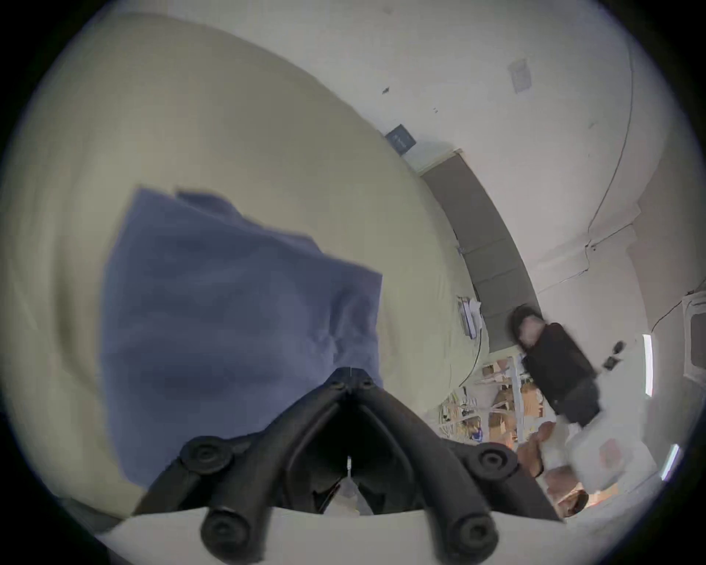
**Question:** Please report the distance between the lens and point [205, 197]. [inches] Use a full sentence.
**Answer:** The depth of point [205, 197] is 5.7 inches.

**Question:** Is point [412, 166] or is point [457, 208] the farther one from the camera? Use a full sentence.
**Answer:** Between point [412, 166] and point [457, 208], the greater distance from the camera belongs to point [412, 166].

**Question:** Which is the closer of the two, point [434, 205] or point [514, 172]? Use a full sentence.
**Answer:** Of point [434, 205] and point [514, 172], the lower depth value goes to point [434, 205].

**Question:** Let me know whether point [473, 288] is farther from the camera than 18 inches. Write 1 for yes and 0 for no.
**Answer:** 1

